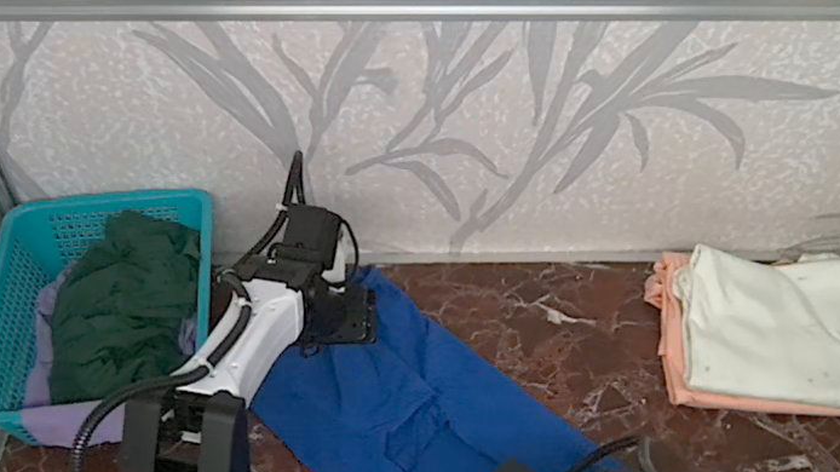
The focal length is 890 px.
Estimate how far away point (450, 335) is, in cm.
113.8
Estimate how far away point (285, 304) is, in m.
0.844
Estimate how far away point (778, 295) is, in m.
1.143
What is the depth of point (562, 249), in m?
1.288
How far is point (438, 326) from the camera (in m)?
1.163
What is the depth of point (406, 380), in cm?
109.7
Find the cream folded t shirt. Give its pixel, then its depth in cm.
(821, 334), 109.9 cm
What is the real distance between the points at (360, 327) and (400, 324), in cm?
12.0
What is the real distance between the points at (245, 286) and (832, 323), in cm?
73.2
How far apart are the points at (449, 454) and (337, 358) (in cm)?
18.7
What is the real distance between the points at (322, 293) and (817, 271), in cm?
66.8
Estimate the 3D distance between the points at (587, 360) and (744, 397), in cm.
19.4
